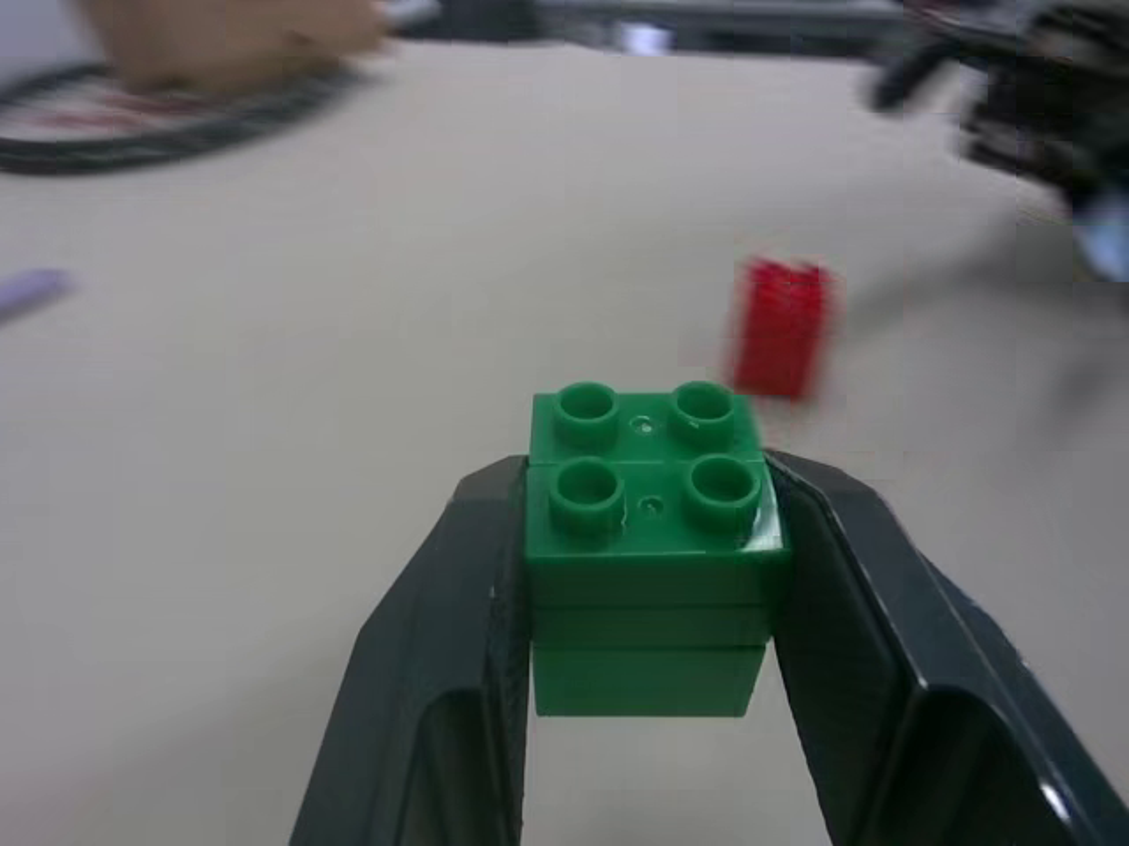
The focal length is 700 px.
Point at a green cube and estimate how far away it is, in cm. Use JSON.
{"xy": [651, 549], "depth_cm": 7.5}
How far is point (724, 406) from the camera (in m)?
0.089
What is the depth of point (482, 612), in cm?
6.2
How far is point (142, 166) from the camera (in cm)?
43.0
